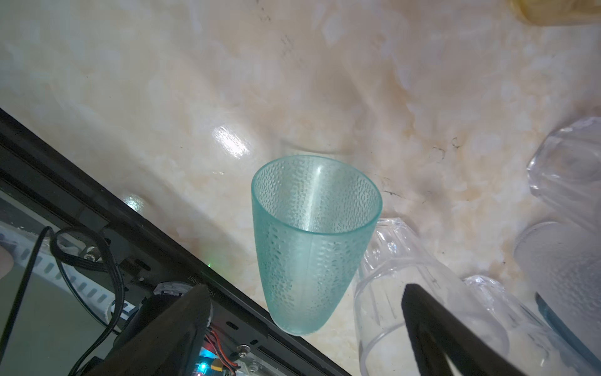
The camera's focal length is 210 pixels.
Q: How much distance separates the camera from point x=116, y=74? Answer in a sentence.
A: It's roughly 5.5 inches from the lens.
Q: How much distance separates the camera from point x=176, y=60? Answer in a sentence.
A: It's roughly 5.4 inches from the lens.
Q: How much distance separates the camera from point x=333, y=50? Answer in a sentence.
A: It's roughly 5.3 inches from the lens.
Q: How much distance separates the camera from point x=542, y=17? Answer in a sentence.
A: It's roughly 5.0 inches from the lens.
